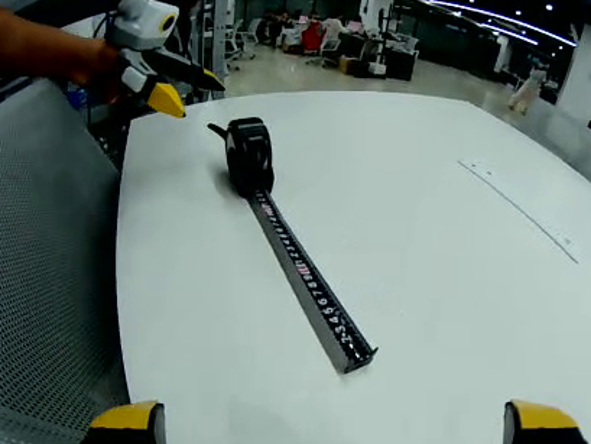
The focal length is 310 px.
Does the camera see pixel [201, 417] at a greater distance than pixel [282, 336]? no
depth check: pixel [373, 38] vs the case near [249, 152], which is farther pixel [373, 38]
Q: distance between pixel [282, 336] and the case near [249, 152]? about 8.5 inches
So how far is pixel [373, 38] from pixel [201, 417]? about 203.6 inches
